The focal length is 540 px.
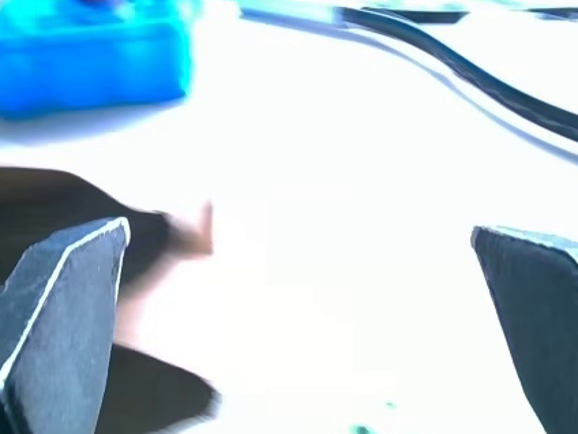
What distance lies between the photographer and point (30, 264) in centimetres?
7.6

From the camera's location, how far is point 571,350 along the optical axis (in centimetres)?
7.9

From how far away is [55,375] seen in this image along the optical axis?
0.228 ft

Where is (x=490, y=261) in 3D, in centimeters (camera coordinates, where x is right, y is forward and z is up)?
(3.8, 10.4, -0.8)

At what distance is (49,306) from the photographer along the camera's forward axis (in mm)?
69

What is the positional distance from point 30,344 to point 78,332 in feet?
0.047

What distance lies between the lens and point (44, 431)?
0.066m

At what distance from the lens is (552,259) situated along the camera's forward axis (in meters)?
0.083

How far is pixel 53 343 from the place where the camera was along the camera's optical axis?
7.0 cm

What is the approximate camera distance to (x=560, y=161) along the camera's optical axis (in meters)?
0.302

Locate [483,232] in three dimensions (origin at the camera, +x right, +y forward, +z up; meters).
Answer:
(0.037, 0.106, -0.003)

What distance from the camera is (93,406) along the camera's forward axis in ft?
0.271

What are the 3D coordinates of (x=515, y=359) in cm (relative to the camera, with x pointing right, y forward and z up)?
(3.8, 9.5, -2.4)
